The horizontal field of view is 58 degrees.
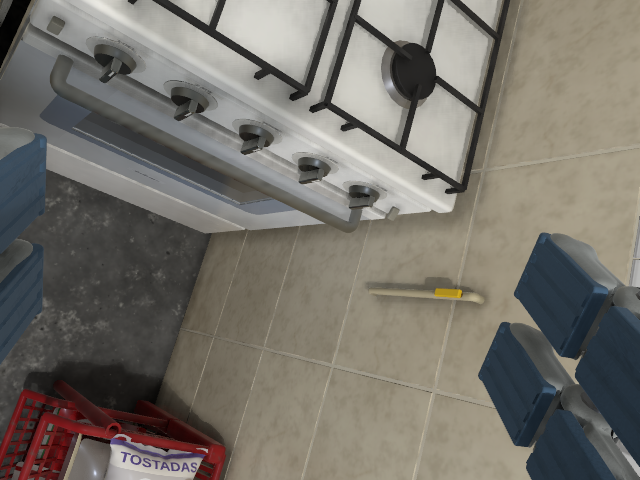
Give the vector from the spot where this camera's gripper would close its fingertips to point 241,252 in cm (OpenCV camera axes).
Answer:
(-18.6, 2.3, 127.9)

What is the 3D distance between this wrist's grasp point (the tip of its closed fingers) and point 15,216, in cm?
6.4

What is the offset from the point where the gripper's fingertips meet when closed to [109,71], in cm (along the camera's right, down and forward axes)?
(-22.0, -19.0, 47.7)

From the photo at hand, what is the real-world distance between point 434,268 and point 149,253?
2.893 ft

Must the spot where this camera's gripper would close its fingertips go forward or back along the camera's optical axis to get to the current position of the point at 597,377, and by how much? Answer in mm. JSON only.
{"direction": "back", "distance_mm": 31}

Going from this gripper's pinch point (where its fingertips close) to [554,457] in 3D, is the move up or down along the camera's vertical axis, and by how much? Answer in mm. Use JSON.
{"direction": "down", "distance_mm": 40}

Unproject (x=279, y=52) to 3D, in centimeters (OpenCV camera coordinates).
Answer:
(-4.7, -21.8, 67.2)

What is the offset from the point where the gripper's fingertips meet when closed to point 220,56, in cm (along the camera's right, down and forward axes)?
(-10.1, -20.7, 47.9)

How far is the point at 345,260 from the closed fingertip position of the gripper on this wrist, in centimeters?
92.7

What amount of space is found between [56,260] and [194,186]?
0.51m

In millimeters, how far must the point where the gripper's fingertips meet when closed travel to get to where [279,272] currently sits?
1102

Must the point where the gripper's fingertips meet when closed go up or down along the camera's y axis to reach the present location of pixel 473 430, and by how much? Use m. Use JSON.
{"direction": "down", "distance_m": 0.233}

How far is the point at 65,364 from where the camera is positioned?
1384mm

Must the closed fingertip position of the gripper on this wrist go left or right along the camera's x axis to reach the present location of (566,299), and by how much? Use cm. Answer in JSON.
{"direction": "right", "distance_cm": 6.4}

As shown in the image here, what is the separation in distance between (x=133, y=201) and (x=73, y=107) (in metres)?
0.55

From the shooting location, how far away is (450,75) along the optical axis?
0.84 m

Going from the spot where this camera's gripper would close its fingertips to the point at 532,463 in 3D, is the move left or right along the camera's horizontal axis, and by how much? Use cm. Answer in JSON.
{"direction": "right", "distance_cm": 5.7}

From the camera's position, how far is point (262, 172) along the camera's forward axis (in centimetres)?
89.9

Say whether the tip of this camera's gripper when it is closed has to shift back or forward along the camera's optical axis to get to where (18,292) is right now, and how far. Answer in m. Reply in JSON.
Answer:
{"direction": "back", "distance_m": 0.020}

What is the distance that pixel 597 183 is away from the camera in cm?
71.6
